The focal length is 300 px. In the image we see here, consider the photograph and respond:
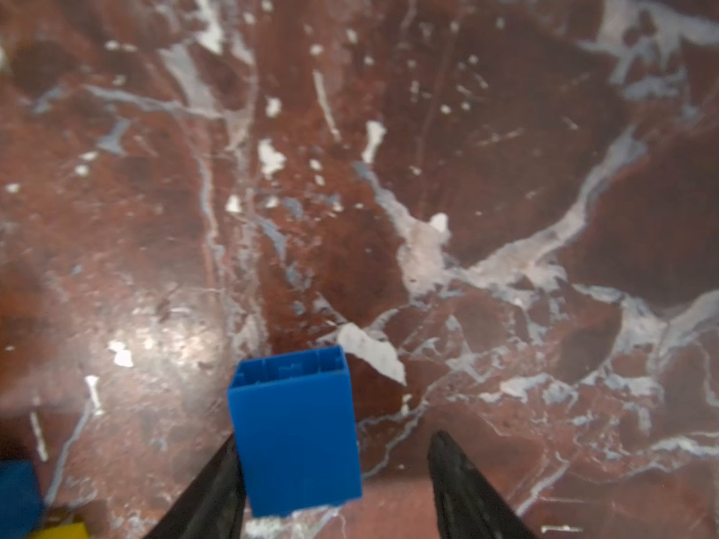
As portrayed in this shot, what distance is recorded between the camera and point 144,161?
75 millimetres

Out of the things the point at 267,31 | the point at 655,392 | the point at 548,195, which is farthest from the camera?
the point at 655,392

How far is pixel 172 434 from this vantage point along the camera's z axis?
90 mm

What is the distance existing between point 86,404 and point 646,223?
0.180 metres

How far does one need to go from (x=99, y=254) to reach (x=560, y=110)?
0.134m

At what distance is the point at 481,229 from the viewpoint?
0.094m

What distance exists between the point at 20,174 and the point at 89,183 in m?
0.016

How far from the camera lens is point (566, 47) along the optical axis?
0.289 feet

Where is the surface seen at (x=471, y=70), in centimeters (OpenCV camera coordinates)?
(3.0, -5.0, 8.5)

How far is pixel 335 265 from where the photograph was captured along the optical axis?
0.089 m

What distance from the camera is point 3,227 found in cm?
7.1

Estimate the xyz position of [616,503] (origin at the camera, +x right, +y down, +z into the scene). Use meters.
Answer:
(0.099, 0.085, 0.126)

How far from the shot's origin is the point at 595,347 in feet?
0.360

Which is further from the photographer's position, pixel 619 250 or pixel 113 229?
pixel 619 250

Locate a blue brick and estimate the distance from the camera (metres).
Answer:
(295, 434), 0.079 metres

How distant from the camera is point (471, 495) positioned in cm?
6.8

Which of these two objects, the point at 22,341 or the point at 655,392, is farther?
the point at 655,392

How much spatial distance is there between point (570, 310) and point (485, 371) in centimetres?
3.3
